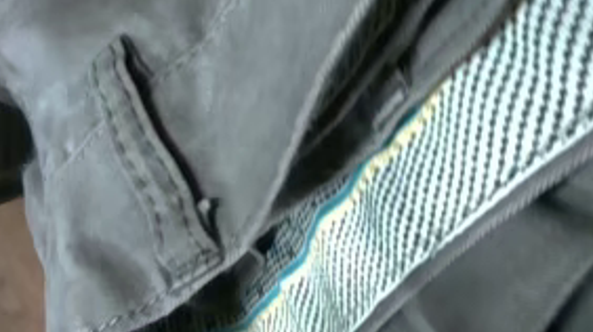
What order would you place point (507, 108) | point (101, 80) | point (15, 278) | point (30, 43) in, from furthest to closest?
point (15, 278) → point (30, 43) → point (101, 80) → point (507, 108)

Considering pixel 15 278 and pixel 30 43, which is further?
pixel 15 278

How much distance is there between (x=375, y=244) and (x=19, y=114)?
0.118 meters

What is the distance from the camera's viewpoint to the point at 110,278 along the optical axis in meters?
0.129

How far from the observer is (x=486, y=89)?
0.299 ft

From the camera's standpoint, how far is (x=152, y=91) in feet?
0.438

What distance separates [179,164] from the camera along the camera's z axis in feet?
0.412

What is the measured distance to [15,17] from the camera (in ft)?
0.556

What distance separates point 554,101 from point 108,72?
0.297 feet

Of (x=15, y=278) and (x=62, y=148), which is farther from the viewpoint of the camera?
(x=15, y=278)

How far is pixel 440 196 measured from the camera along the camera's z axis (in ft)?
0.326

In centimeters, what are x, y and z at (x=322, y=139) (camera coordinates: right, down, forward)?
(0.5, -0.4, 11.0)

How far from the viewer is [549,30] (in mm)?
83

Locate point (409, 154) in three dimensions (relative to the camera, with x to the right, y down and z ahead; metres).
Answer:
(0.017, -0.002, 0.103)

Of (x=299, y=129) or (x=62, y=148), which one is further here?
(x=62, y=148)

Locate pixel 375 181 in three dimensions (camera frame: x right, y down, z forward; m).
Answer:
(0.013, 0.002, 0.109)

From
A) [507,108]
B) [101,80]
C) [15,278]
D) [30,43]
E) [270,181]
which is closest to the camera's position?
[507,108]

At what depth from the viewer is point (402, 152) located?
10.4 centimetres

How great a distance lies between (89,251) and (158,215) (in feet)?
0.060

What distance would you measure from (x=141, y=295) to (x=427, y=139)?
0.192 ft

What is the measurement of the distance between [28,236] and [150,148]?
8.74 inches

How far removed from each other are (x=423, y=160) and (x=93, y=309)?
2.66 inches

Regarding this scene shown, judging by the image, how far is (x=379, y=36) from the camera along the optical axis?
0.325ft
